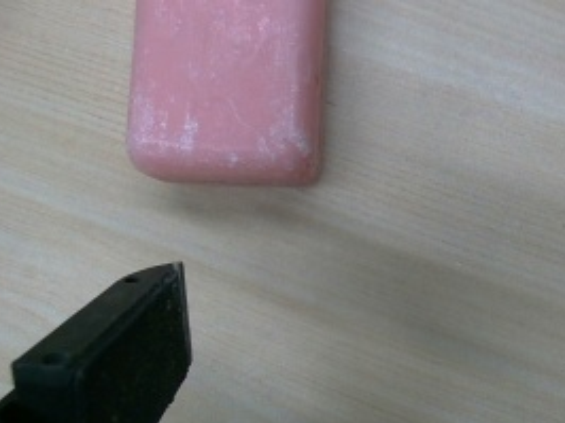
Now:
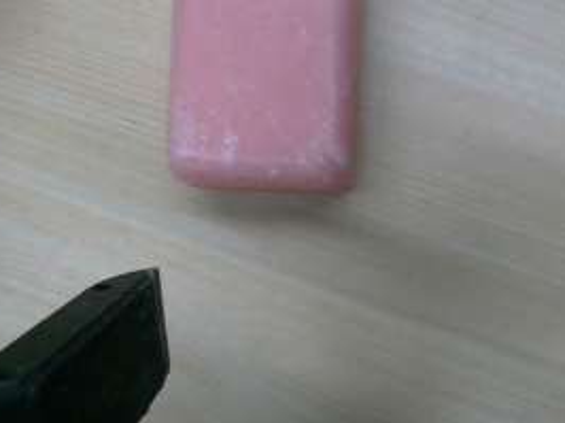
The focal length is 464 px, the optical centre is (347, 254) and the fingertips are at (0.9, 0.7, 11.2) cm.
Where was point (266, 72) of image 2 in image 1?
[227, 59]
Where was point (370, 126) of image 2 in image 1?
[337, 120]
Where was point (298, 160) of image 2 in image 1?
[259, 147]
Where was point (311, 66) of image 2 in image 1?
[272, 53]
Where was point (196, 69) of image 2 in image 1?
[157, 55]
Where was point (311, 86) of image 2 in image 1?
[272, 72]
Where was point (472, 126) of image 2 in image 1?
[440, 120]
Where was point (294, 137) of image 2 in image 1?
[254, 123]
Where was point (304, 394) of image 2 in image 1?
[271, 397]
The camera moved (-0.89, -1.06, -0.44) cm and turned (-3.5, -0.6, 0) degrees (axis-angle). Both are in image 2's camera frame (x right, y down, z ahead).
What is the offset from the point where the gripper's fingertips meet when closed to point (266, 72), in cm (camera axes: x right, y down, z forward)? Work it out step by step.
Match in image 1: (227, 59)
Lens distortion: small
With the camera's turn undone = (227, 59) rotated by (3.5, 0.6, 0) degrees = (229, 25)
Disparity in y = 25 - 72 = -47 px
Pixels from centre = 25 - 254 = -229 px
Depth = (focal length · move down - pixels from centre · move ahead) / disparity = (464 · (-1.06) - (-229) · (-0.44)) / (-47) = (-491.84 - 100.76) / (-47) = -592.6 / (-47) = 12.6 cm
Right of the camera = (x - centre x) · depth / focal length = (266 - 347) · 12.6 / 464 = -2.2 cm
Down from the camera = (y - centre y) · depth / focal length = (72 - 254) · 12.6 / 464 = -4.9 cm
Offset = (right, down, depth) - fingertips = (-2.2, -4.9, 12.6) - (0.9, 0.7, 11.2) = (-3.1, -5.6, 1.4) cm
Is that point where the fingertips would close? no
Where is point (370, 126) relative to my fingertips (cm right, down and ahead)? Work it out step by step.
Match in image 1: (337, 120)
Lens distortion: small
With the camera's turn undone = (337, 120) rotated by (3.5, 0.6, 0) degrees = (342, 89)
Disparity in y = 89 - 126 = -37 px
Pixels from centre = 89 - 254 = -165 px
Depth = (focal length · move down - pixels from centre · move ahead) / disparity = (464 · (-1.06) - (-165) · (-0.44)) / (-37) = (-491.84 - 72.6) / (-37) = -564.44 / (-37) = 15.3 cm
Right of the camera = (x - centre x) · depth / focal length = (370 - 347) · 15.3 / 464 = 0.8 cm
Down from the camera = (y - centre y) · depth / focal length = (126 - 254) · 15.3 / 464 = -4.2 cm
Offset = (right, down, depth) - fingertips = (0.8, -4.2, 15.3) - (0.9, 0.7, 11.2) = (-0.1, -4.9, 4.1) cm
Is that point where the fingertips would close? no
